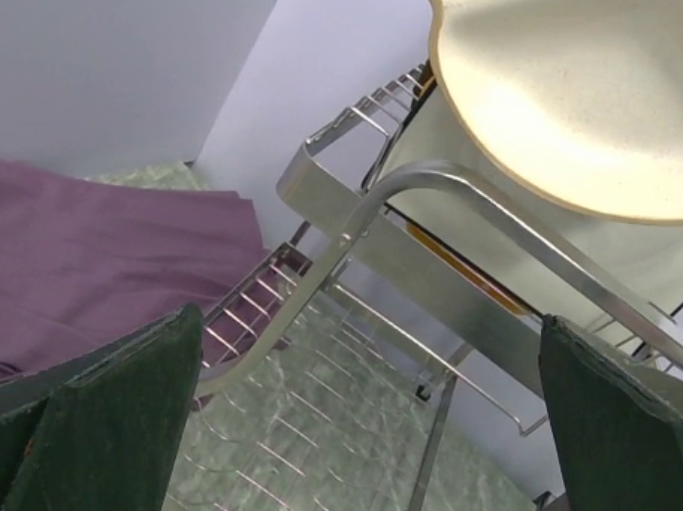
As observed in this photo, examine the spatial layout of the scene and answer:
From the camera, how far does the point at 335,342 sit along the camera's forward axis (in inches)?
30.49

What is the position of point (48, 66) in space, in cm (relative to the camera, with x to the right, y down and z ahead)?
(-28.4, -18.4, 59.2)

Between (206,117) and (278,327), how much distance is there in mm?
610

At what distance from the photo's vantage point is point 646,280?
35.6cm

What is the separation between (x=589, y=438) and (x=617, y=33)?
19.1cm

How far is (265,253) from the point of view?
2.583ft

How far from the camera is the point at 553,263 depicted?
0.249m

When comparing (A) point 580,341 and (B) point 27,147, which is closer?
(A) point 580,341

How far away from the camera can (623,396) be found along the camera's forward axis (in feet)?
0.293

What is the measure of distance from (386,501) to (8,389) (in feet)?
1.967

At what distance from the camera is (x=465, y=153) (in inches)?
12.64

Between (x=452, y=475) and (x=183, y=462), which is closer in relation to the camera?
(x=183, y=462)

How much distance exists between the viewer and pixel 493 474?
0.754m

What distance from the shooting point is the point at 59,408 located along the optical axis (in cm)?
9.1

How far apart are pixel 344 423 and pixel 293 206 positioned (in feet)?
1.453

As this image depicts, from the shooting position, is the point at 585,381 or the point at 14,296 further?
the point at 14,296

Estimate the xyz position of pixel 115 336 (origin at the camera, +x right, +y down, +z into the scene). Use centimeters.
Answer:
(-21.2, 7.7, 57.2)

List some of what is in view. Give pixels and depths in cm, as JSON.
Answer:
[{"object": "purple cloth", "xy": [53, 253], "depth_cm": 59.6}]
